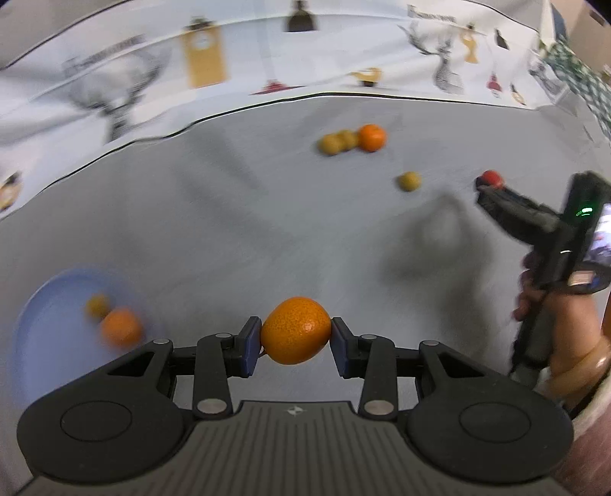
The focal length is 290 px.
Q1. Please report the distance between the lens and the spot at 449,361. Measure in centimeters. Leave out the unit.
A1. 8.1

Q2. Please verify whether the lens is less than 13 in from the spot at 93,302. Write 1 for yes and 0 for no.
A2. 1

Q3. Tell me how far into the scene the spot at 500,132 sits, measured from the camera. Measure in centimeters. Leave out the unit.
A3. 42.4

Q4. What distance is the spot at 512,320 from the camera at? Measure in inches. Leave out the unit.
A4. 10.0

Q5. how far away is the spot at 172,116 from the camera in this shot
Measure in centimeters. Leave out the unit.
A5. 31.8

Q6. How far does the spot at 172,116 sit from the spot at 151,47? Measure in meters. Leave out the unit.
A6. 0.141

